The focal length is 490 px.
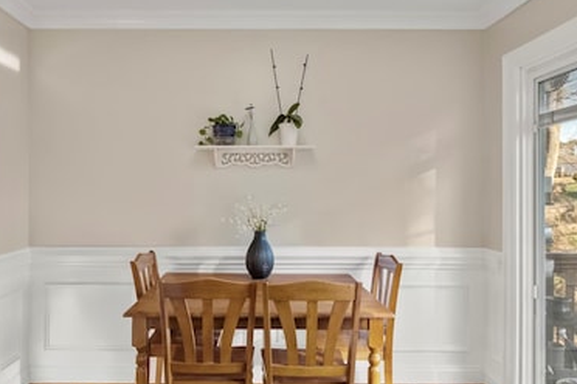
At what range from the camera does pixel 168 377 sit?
2218 mm

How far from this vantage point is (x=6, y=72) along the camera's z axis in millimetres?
3109

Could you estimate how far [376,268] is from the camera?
3.21 m

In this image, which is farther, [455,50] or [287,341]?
[455,50]

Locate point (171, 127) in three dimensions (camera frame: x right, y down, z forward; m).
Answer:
(-0.85, -0.46, 3.49)

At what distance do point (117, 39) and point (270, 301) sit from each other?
7.46 ft

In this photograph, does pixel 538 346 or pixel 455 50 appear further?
pixel 455 50

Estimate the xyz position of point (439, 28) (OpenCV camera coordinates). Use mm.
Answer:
(1069, -1165, 3621)

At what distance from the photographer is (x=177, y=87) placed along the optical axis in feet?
11.5

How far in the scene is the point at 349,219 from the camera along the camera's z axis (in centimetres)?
355

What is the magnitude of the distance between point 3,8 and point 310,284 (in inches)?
104

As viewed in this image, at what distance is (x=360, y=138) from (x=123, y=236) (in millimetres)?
1855

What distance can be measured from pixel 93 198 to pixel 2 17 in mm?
1306

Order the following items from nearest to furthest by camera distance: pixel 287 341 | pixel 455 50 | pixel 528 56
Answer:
1. pixel 287 341
2. pixel 528 56
3. pixel 455 50

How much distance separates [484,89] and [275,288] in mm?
2383

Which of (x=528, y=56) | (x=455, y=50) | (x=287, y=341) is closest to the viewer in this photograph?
(x=287, y=341)

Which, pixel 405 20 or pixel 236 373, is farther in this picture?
pixel 405 20

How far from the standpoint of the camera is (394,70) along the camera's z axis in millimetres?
3609

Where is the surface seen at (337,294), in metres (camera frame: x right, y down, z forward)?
(0.21, 0.46, 2.17)

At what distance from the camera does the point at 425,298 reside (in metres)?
3.55

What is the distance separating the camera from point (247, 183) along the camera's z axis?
3.52 m

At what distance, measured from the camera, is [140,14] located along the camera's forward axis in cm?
343

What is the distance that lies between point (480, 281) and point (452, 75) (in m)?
1.50
